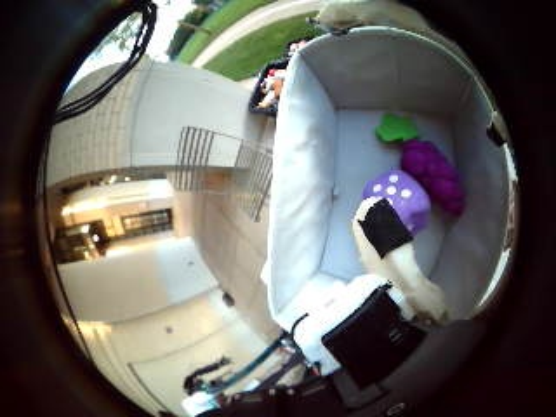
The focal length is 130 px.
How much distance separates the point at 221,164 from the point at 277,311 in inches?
49.18

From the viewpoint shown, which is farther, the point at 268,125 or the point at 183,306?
the point at 183,306

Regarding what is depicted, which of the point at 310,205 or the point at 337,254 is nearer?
the point at 310,205

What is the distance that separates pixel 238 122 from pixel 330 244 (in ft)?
4.113

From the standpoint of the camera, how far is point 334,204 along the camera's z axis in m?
0.227

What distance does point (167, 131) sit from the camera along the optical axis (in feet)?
2.257

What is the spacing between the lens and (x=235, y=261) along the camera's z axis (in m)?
2.031

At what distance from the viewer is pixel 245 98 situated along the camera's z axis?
98.4 centimetres

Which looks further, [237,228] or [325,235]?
[237,228]

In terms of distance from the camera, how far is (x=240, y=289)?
82.72 inches

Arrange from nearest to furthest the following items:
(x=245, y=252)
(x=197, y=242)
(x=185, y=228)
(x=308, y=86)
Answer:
(x=308, y=86)
(x=245, y=252)
(x=197, y=242)
(x=185, y=228)

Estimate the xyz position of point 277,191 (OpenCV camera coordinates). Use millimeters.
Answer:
(0, -12, 121)

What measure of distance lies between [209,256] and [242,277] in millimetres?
1351

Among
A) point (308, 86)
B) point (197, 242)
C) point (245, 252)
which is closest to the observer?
point (308, 86)

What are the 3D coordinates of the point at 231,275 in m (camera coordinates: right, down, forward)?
(-0.835, 1.309, 2.211)

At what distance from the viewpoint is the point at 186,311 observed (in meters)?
1.919

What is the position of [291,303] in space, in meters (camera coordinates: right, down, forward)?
(0.022, 0.149, 0.171)

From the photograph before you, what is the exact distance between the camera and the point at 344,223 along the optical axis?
21.8cm

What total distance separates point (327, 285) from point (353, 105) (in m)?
0.320

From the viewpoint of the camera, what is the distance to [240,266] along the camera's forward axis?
194.9 cm

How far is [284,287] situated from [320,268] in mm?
127

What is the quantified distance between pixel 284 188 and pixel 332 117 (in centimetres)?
15.9

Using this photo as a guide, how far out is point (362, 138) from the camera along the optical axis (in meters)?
0.181
